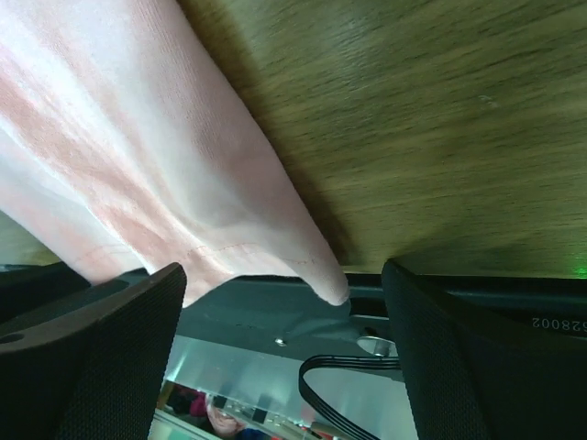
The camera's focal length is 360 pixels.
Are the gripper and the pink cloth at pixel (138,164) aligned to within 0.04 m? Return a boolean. False
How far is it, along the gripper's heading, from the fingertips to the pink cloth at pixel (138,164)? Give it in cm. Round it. 3 cm more.
